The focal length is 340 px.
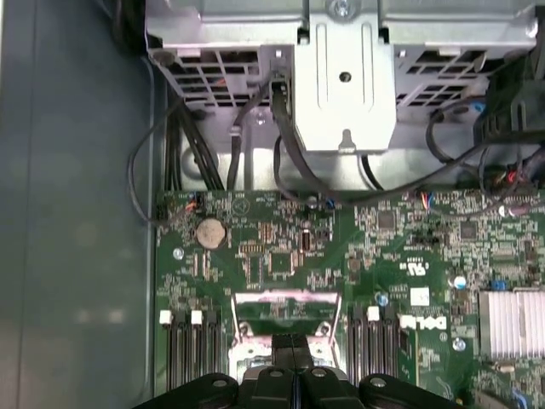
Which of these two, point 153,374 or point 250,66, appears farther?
point 153,374

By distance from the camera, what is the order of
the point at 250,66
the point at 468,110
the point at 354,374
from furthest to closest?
the point at 468,110, the point at 354,374, the point at 250,66

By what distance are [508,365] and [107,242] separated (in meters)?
0.270

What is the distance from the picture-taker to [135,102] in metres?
0.213

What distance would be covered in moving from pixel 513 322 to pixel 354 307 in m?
0.108

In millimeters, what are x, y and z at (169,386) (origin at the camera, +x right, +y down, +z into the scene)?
(-69, 123, 230)

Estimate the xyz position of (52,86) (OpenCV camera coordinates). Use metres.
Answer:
(-0.090, -0.050, 0.137)

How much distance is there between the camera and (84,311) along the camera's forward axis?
15.5 cm

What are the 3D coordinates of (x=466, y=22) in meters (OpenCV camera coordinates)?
(0.096, -0.091, 0.164)

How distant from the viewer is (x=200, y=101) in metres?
0.239

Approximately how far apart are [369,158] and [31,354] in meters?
0.228

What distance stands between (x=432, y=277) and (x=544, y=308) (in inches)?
2.96

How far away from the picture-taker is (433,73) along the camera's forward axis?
7.74 inches

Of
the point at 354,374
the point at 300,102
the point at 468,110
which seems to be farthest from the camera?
the point at 468,110

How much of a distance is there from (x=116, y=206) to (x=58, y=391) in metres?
0.091

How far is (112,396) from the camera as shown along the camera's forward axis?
18.0 cm

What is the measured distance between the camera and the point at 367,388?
0.321 feet

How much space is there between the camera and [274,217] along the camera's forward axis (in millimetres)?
240

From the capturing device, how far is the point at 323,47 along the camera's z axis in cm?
16.3

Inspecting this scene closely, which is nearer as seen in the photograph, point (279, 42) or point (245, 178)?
point (279, 42)

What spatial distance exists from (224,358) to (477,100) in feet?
0.807

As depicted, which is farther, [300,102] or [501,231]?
[501,231]

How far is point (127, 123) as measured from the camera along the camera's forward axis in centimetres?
20.1
